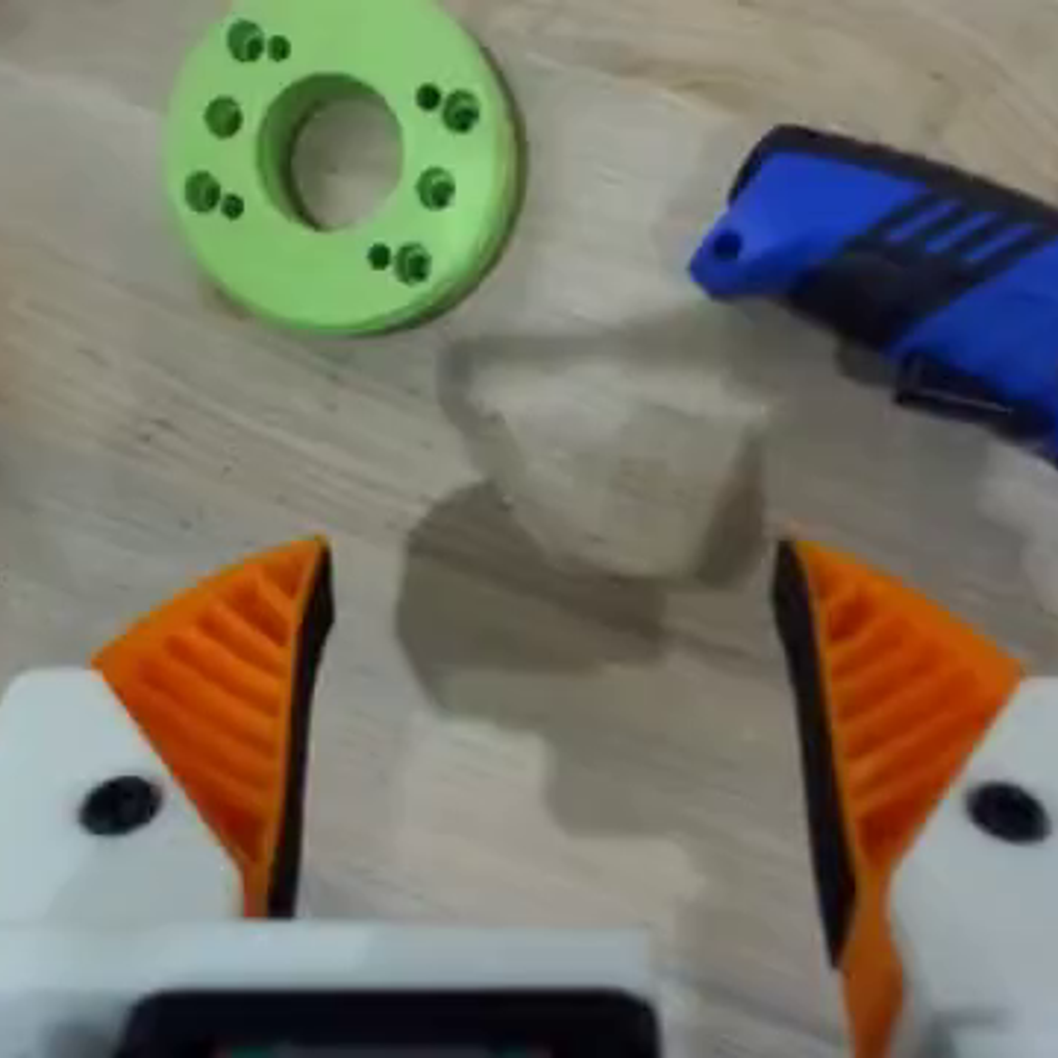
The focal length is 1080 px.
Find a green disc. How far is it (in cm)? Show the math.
Pixel: (301, 54)
Edges: (166, 167), (515, 167)
Apparent size = 515 − 166 = 349 px
True size ≈ 8.9 cm
Depth = focal length × true size ÷ apparent size = 1080 × 8.9 ÷ 349 = 27.5 cm
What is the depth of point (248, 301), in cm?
27.4
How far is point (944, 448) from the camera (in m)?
0.275
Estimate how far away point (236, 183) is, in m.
0.270
